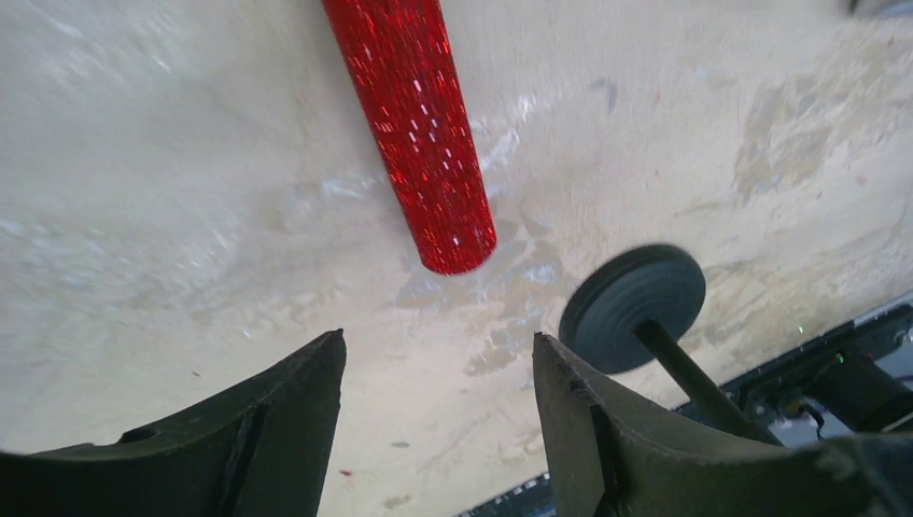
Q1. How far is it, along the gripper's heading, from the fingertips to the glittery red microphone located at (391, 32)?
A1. In the pointing direction, the distance still to close between the jaws and the glittery red microphone is 77 mm.

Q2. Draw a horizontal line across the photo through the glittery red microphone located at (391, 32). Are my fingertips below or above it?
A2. In the photo, the fingertips are below the glittery red microphone located at (391, 32).

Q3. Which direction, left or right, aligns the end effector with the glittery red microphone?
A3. From the hand's current position, the glittery red microphone is to the left.

